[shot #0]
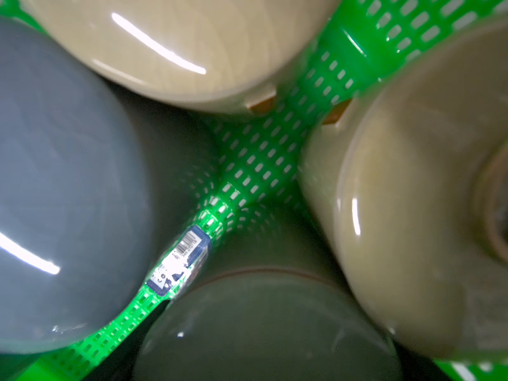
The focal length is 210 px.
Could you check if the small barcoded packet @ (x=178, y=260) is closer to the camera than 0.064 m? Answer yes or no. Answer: no
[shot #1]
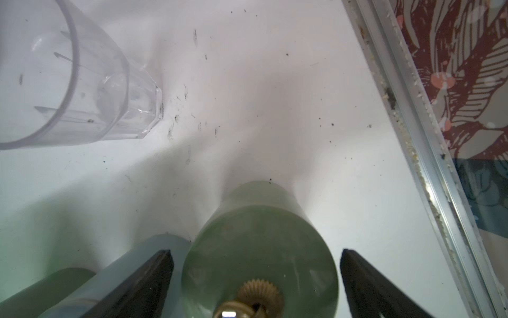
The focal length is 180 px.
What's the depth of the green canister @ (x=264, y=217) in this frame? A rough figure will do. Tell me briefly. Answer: The camera is 0.08 m from the green canister @ (x=264, y=217).
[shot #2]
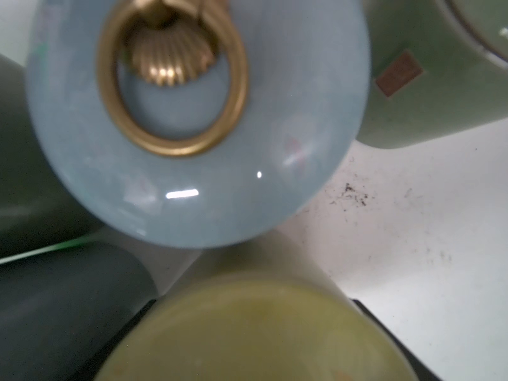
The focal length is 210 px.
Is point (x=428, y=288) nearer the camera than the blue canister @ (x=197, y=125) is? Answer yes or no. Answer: no
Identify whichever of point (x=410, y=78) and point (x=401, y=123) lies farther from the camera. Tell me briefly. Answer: Point (x=401, y=123) is further away.
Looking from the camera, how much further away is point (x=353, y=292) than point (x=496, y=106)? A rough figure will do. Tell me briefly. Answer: The gap is 0.06 m.
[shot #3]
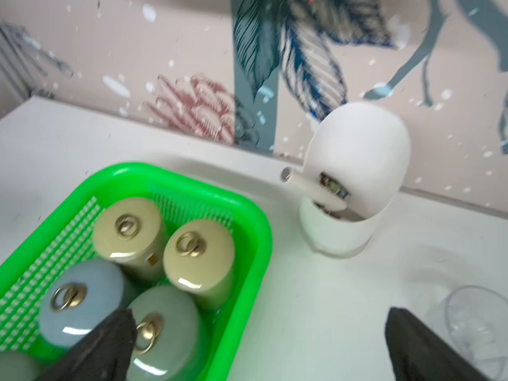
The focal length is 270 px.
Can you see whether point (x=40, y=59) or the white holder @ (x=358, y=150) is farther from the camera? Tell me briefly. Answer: Point (x=40, y=59) is more distant.
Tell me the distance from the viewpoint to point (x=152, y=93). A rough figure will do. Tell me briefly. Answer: Its depth is about 0.56 m.
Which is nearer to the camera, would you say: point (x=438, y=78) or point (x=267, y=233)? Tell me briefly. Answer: It looks like point (x=267, y=233) is nearer.
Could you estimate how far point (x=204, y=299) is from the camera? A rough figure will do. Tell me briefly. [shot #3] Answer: Roughly 0.31 m.
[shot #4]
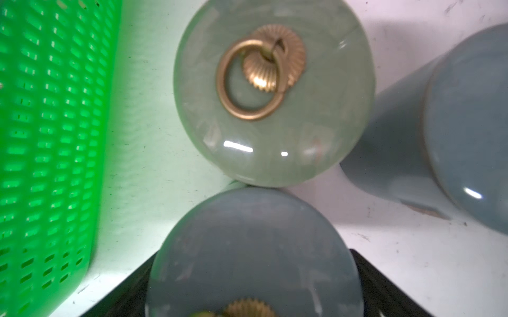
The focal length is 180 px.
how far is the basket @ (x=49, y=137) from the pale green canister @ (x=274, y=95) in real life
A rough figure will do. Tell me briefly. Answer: My estimate is 0.14 m.
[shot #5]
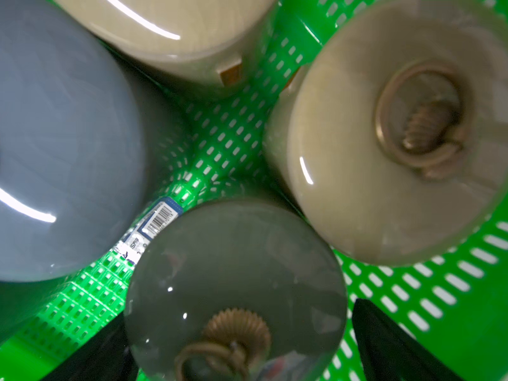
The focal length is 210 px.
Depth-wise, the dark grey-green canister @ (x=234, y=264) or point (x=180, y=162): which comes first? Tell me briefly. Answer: The nearer one is the dark grey-green canister @ (x=234, y=264).
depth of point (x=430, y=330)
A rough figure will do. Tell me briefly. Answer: Estimated at 0.09 m.
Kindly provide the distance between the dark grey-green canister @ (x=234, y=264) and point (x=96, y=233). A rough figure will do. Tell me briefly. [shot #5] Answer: Best guess: 0.04 m.
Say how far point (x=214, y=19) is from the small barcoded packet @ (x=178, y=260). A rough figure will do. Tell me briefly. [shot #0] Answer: Roughly 0.14 m in a straight line.
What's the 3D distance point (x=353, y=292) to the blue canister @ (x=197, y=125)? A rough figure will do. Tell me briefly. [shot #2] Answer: Roughly 0.14 m.
